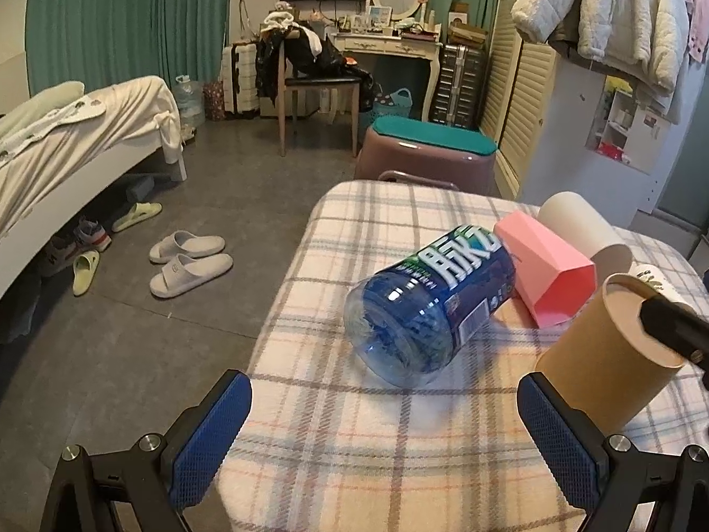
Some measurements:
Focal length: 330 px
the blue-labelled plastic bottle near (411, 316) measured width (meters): 0.059
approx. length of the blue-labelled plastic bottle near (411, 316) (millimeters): 120
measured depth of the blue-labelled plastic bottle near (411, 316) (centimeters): 16.8
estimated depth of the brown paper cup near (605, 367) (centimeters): 14.1
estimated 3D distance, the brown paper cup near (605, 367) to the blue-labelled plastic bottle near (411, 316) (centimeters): 11.2
